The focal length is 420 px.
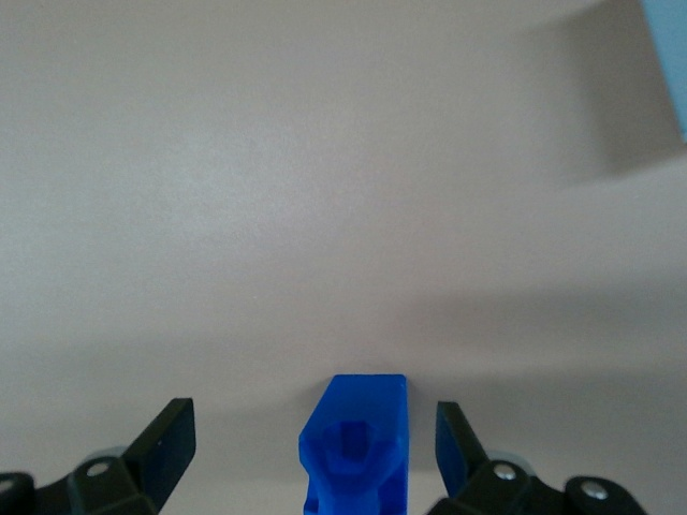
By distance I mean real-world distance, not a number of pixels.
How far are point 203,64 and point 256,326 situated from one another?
0.552 feet

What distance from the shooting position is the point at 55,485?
0.096m

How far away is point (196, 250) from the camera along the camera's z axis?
0.265 meters

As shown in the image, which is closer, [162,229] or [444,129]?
[444,129]

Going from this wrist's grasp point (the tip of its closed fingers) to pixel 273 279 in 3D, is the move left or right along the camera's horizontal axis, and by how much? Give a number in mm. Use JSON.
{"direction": "left", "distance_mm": 37}

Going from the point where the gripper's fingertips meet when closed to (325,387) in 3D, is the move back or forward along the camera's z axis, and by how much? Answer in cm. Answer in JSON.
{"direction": "forward", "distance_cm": 10.2}

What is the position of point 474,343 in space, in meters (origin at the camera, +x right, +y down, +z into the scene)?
(0.074, 0.050, 0.242)

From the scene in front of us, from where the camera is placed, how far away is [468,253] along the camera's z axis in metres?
0.240

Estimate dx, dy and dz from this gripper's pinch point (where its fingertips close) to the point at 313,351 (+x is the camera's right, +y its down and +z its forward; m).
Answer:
(-0.012, 0.005, 0.102)

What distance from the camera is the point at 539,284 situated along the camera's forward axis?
235 millimetres

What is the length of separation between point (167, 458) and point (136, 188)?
20.3 cm

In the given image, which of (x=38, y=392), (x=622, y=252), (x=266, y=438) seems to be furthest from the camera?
(x=38, y=392)

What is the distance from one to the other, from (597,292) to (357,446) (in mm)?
157

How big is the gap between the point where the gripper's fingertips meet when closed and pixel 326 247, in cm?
11.5

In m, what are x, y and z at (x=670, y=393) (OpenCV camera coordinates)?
(0.178, 0.075, 0.227)

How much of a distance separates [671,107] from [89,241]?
0.359 meters

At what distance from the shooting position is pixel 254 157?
10.08 inches

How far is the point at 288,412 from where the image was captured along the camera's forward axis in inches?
10.29

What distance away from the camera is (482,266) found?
239 millimetres

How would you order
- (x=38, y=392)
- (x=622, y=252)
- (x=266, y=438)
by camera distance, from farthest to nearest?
(x=38, y=392) → (x=266, y=438) → (x=622, y=252)

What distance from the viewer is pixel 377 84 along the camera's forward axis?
9.55 inches

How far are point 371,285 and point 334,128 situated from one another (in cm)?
9.7

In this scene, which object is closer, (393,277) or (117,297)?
(393,277)

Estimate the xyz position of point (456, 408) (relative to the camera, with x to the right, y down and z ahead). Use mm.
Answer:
(35, 49, 133)

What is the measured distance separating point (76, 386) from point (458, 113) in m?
0.308

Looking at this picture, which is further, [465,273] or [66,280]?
[66,280]

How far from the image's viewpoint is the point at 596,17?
0.732ft
